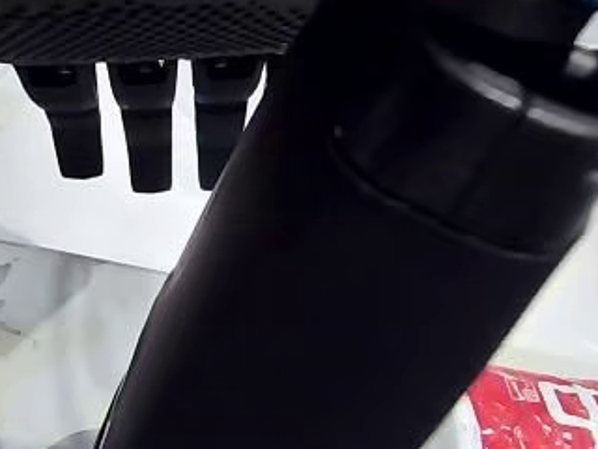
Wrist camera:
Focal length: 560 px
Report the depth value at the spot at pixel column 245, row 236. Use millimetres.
58 millimetres.
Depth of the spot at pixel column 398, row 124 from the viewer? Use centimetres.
5.0 centimetres.
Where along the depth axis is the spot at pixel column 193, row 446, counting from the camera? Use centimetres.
6.9 centimetres.
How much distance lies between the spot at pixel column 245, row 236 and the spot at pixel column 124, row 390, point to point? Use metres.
0.034 metres.
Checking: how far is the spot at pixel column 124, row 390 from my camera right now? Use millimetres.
76 millimetres.
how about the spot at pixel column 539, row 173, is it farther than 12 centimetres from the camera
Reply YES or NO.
NO.
